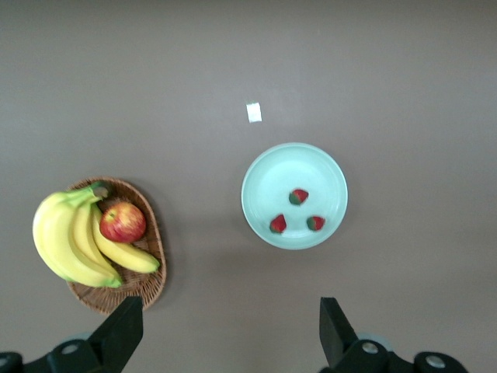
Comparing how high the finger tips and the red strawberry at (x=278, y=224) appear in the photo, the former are lower.
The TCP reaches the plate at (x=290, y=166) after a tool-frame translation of 8.5 centimeters right, 7.0 centimeters up and 41.7 centimeters forward.
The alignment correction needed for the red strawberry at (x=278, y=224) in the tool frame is 6.1 centimeters right and 3.8 centimeters down.
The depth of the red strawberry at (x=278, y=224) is 56.5 centimeters.
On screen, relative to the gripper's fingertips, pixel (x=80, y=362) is lower.
